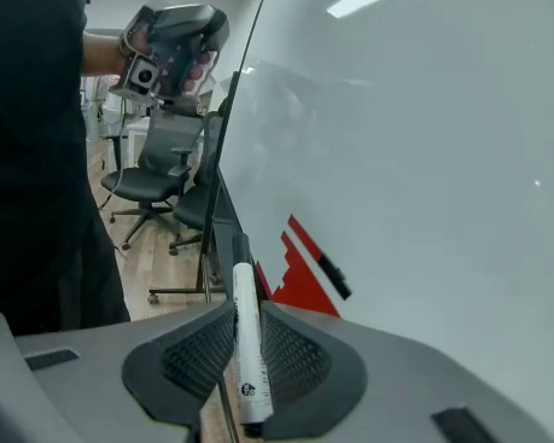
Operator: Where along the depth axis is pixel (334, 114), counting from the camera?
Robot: 16.4 cm.
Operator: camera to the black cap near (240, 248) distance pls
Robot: 13.7 cm.
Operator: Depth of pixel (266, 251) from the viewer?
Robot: 26.2 cm.
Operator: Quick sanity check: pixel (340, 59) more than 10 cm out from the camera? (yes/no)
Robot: Yes.
